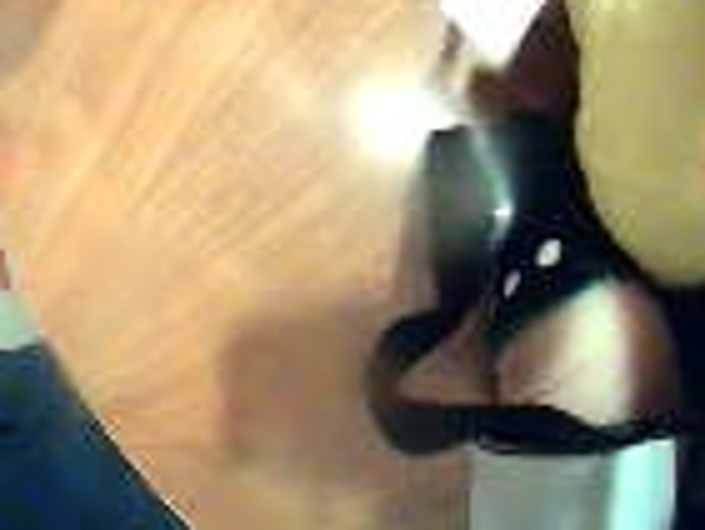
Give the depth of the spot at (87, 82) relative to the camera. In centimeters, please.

9.3 centimeters

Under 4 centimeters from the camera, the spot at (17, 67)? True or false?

False

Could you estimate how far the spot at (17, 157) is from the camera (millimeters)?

108 millimeters

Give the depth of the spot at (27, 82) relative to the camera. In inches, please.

3.9 inches

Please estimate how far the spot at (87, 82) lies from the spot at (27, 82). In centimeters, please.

4.1 centimeters

